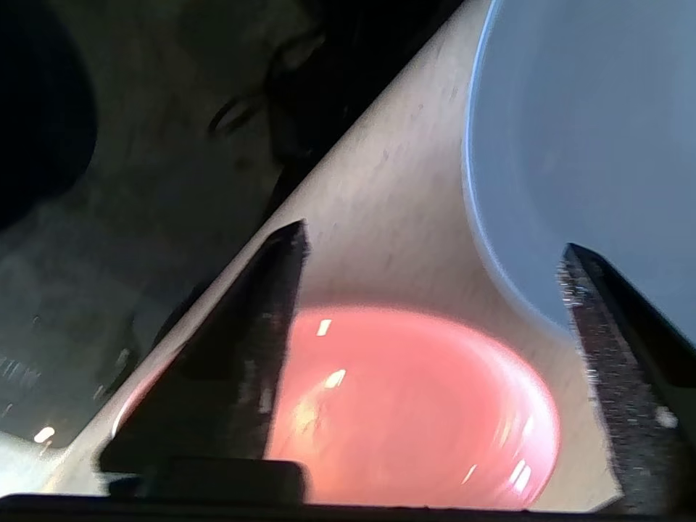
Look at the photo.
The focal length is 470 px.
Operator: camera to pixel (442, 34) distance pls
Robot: Around 6.2 inches.
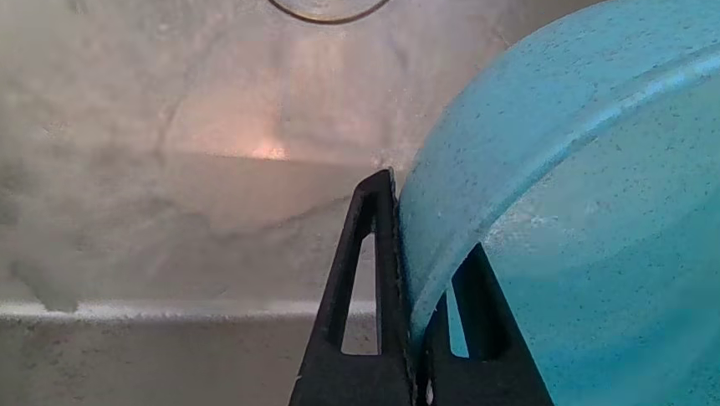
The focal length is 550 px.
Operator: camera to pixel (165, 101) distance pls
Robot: Around 13.2 inches.
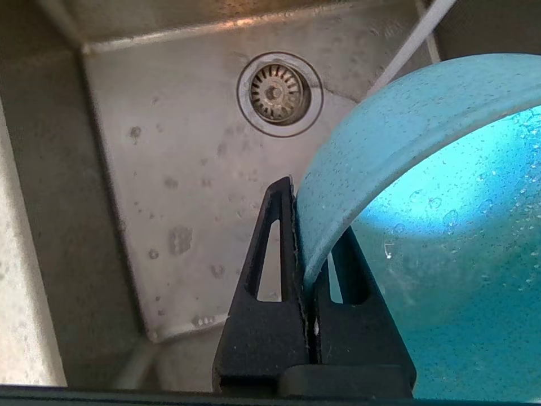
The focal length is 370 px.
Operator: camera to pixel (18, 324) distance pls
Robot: Around 9.2 inches.
